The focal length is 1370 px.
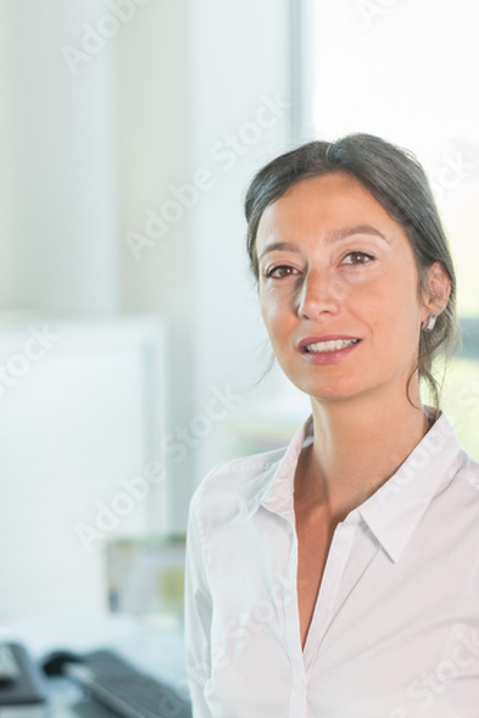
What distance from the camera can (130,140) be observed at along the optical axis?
381cm

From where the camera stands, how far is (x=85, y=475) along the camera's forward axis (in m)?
3.53

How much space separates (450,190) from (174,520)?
1.15 metres

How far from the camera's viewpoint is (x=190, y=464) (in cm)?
375

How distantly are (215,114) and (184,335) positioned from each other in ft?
1.92

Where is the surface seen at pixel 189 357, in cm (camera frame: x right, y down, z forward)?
(-14, 0, 372)

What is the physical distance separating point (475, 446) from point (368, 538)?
2328 mm

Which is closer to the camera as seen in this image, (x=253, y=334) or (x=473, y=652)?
(x=473, y=652)

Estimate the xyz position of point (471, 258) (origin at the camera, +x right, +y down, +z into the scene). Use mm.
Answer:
(579, -251, 3437)

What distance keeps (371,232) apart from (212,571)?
38cm

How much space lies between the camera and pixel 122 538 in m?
2.37

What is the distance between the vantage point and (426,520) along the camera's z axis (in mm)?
1210

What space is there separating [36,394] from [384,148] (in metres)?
2.23

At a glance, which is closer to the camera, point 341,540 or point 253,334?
point 341,540

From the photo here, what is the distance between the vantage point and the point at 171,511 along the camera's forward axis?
12.3 ft

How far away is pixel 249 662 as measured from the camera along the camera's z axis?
4.08ft

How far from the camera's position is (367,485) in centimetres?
131

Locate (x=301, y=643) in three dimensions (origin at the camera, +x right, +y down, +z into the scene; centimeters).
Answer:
(6, 26, 123)

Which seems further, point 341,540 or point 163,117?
point 163,117

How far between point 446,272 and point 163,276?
2493mm

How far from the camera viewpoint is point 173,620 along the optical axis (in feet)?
7.65
